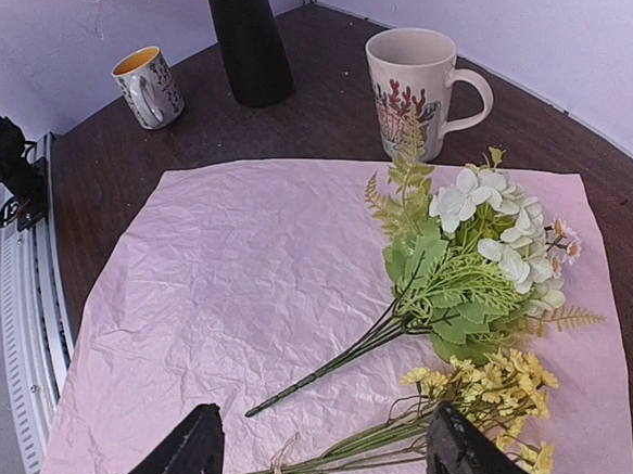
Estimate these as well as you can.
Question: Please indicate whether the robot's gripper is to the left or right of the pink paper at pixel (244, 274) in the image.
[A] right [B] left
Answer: [A]

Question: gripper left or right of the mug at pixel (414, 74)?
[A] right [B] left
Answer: [B]

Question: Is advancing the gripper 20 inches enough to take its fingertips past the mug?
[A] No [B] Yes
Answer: [B]

